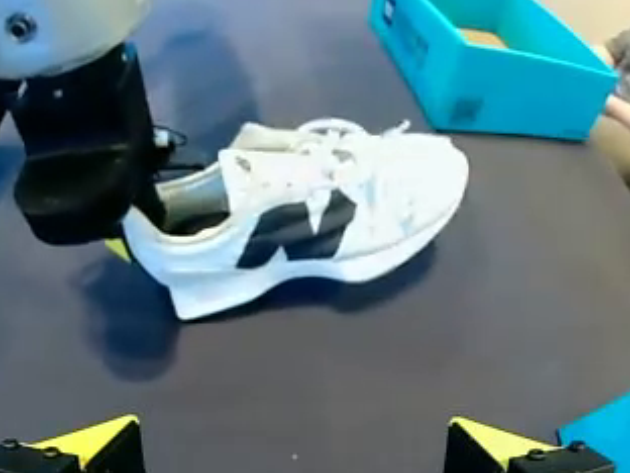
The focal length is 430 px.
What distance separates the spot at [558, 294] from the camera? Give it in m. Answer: 0.42 m.
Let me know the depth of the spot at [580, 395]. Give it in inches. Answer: 14 in.
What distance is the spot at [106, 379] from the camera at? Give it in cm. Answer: 32 cm.
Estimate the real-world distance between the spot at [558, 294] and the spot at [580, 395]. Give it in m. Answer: 0.12 m.
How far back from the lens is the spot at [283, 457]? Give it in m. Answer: 0.30 m.
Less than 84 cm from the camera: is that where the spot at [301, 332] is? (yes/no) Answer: Yes.
